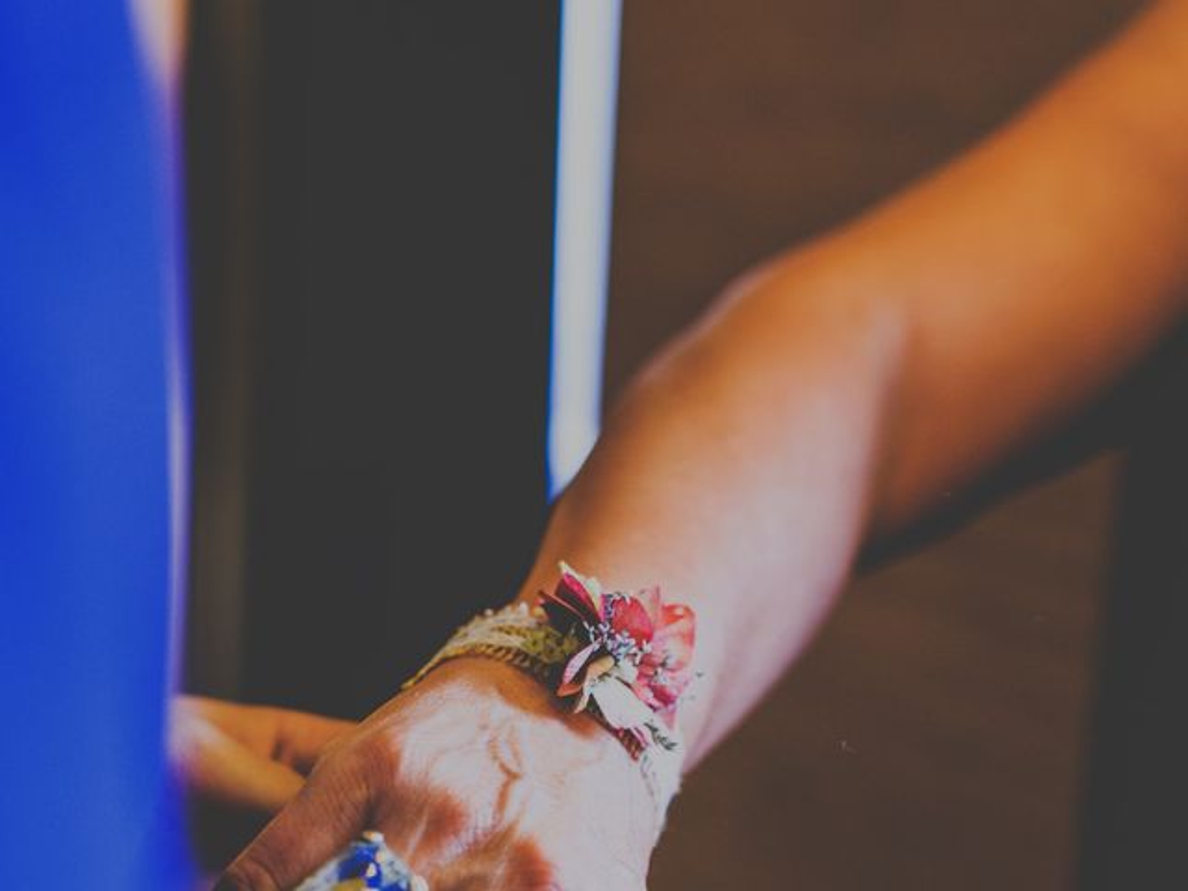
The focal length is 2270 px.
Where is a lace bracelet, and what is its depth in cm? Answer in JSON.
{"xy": [598, 663], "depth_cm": 52.9}
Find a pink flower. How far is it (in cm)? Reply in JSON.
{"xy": [622, 648], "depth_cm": 52.6}
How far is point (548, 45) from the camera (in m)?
0.75
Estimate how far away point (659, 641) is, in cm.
53.8
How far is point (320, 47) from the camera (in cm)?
71.2
